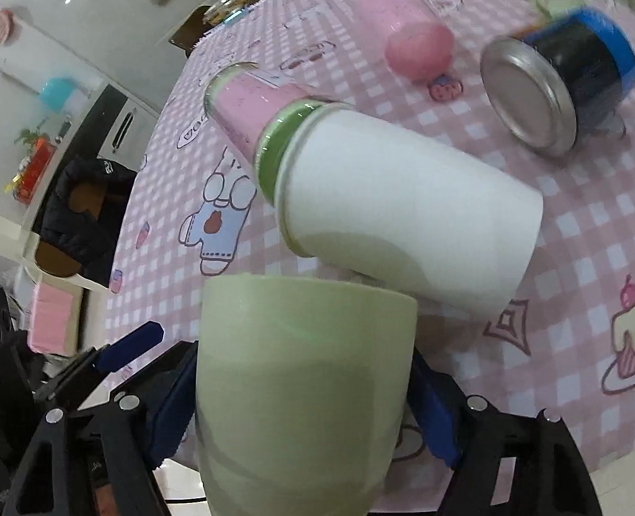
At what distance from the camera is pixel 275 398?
0.217ft

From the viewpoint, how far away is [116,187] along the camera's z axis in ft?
2.740

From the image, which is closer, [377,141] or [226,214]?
[377,141]

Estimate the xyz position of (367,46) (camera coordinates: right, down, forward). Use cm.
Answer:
(5.1, -20.3, 22.0)

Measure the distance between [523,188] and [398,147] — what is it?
45 mm

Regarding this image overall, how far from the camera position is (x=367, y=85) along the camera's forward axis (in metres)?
0.198

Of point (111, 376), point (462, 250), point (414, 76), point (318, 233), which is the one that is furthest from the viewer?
point (111, 376)

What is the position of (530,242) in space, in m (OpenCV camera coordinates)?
(0.063, -0.005, 0.068)

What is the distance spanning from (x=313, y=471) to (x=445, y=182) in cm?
9.2

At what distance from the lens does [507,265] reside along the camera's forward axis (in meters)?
0.072

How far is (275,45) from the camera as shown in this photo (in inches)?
12.38

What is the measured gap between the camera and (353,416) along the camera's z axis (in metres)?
0.069

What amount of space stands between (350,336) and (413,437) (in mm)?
79

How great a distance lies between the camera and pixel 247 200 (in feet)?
0.700

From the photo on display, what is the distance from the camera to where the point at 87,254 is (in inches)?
27.79

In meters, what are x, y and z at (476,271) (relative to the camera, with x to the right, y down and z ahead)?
(0.049, 0.004, 0.079)

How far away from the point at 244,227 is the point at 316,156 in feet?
0.398

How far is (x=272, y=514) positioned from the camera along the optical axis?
6.0cm

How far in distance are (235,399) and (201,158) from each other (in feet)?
0.885

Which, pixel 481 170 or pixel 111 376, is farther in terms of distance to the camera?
pixel 111 376

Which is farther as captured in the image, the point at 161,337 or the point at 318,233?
the point at 161,337

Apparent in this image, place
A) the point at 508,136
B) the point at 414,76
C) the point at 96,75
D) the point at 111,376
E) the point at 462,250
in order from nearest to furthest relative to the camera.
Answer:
the point at 462,250 < the point at 508,136 < the point at 414,76 < the point at 111,376 < the point at 96,75

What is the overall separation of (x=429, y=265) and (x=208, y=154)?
25.9 cm
